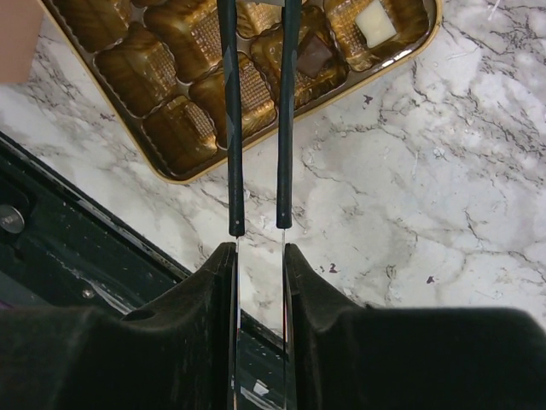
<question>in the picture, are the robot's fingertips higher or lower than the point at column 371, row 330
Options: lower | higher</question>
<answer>higher</answer>
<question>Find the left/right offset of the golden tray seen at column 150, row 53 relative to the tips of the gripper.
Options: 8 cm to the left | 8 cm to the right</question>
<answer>8 cm to the left</answer>
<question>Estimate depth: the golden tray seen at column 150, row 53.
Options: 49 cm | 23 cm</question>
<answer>23 cm</answer>
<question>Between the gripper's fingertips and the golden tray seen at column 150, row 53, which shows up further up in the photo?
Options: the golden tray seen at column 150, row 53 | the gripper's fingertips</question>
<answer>the golden tray seen at column 150, row 53</answer>
